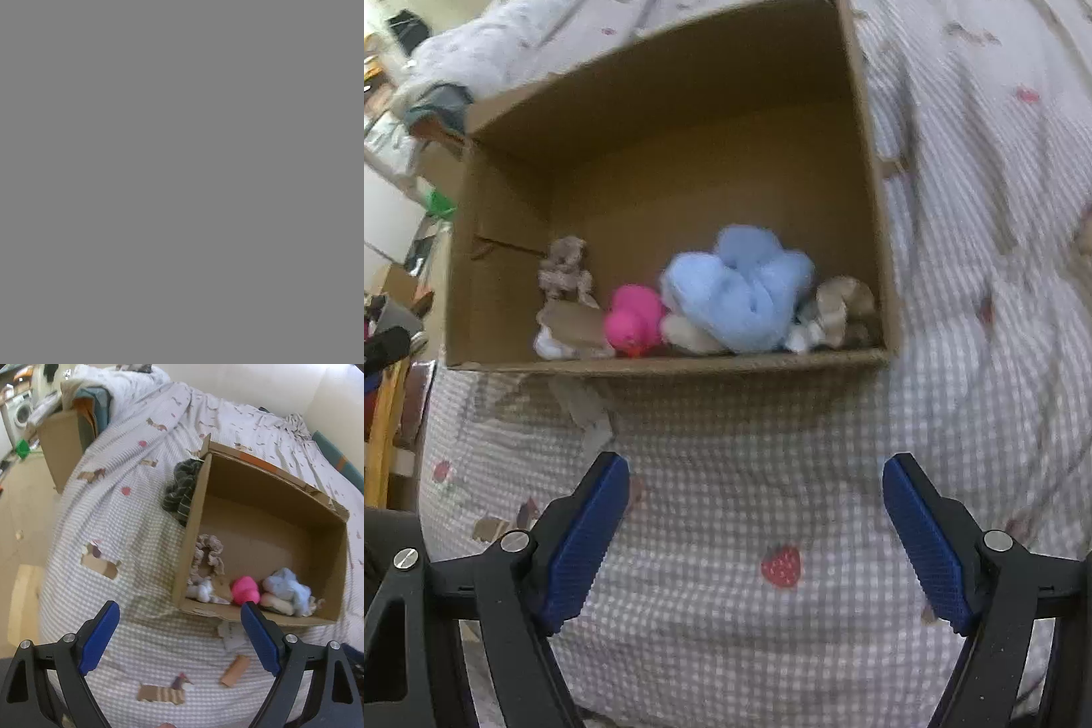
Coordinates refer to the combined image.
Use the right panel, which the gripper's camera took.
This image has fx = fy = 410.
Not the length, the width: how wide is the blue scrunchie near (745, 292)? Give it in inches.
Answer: 2.6in
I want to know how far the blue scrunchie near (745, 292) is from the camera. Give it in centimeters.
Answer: 19.7cm
